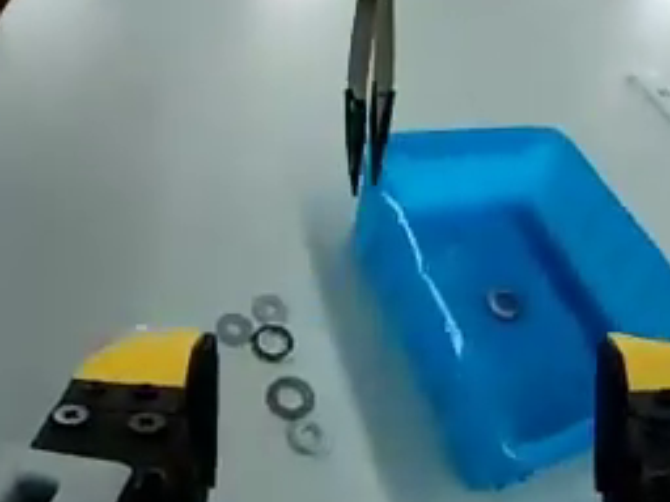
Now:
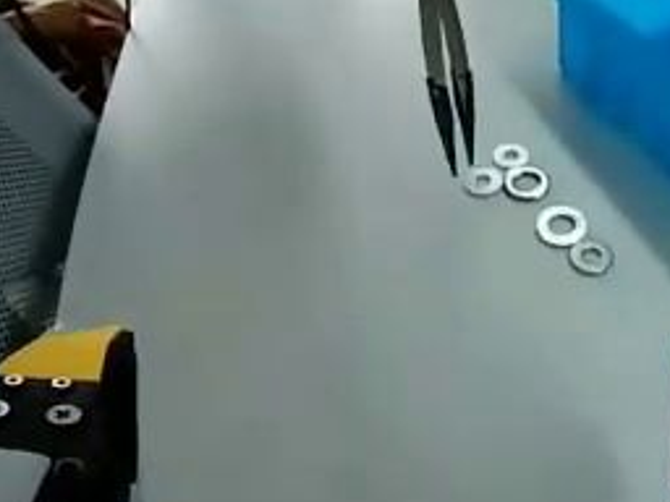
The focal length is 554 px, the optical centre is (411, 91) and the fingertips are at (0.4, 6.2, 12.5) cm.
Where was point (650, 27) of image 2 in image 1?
[464, 203]
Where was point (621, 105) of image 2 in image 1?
[392, 290]
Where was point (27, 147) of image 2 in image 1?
out of view
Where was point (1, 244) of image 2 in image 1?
out of view
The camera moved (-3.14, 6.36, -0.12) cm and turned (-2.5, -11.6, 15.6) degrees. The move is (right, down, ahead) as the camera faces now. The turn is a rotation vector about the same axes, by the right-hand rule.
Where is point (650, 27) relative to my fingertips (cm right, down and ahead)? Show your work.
Match in image 1: (464, 203)
Lens distortion: large, but it has little effect on this depth
Corrected for the turn = (464, 203) rotated by (2.5, 11.6, -15.6) degrees = (605, 148)
Parallax in y = 148 - 27 = 121 px
Pixels from centre = 148 - 91 = 57 px
Depth = (focal length * move down - pixels from centre * move ahead) / parallax = (554 * 6.36 - 57 * (-0.12)) / 121 = (3523.44 - (-6.84)) / 121 = 3530.28 / 121 = 29.2 cm
Right of the camera ~ 13.5 cm
Down from the camera ~ -3.7 cm
From the fingertips = (right, down, depth) - fingertips = (13.5, -3.7, 29.2) - (0.4, 6.2, 12.5) = (13.1, -9.9, 16.7) cm
If I closed now, would that point be between the fingertips? no
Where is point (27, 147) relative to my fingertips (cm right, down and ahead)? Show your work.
Match in image 1: out of view, so can't triangulate
Depth by eye ~ 24.7 cm
Right of the camera ~ -20.8 cm
Down from the camera ~ 3.0 cm
From the fingertips = (right, down, depth) - fingertips = (-20.8, 3.0, 24.7) - (0.4, 6.2, 12.5) = (-21.2, -3.2, 12.2) cm
If I closed now, would that point be between the fingertips? no
